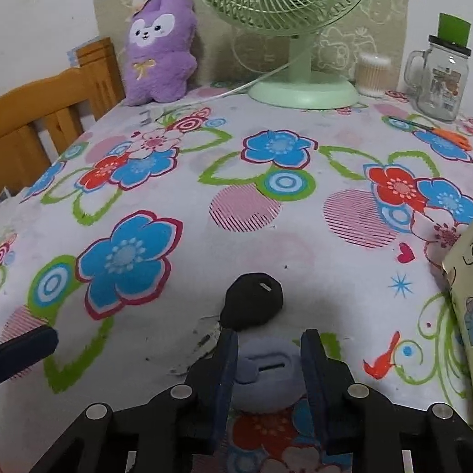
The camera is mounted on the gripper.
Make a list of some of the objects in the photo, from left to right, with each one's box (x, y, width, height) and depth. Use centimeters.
1. black key fob: [219, 273, 64, 59], 14.7 cm
2. cotton swab container: [355, 52, 36, 46], 35.4 cm
3. orange scissors: [390, 116, 82, 35], 30.0 cm
4. glass mason jar mug: [404, 35, 67, 87], 30.8 cm

